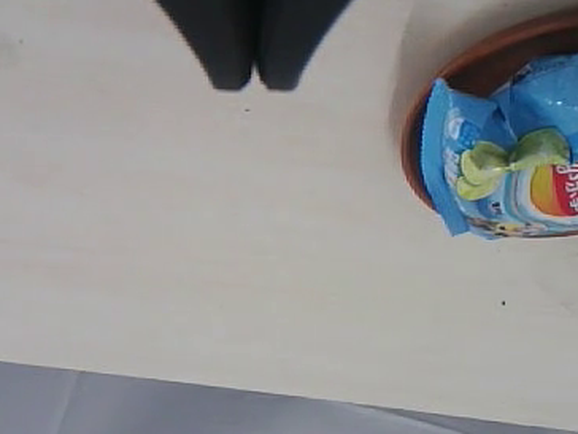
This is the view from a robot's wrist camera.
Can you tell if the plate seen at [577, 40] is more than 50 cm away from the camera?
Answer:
no
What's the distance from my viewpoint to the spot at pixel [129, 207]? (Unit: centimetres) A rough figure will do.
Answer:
47
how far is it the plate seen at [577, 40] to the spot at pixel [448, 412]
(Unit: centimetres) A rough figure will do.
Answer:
44
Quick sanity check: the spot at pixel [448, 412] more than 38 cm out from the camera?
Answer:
yes
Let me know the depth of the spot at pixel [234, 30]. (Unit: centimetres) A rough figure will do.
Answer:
10
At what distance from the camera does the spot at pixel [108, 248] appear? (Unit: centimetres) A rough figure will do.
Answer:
51
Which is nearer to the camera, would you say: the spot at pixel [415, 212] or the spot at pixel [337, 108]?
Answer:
spot at pixel [337, 108]
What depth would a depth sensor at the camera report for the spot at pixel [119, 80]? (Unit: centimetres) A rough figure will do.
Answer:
38
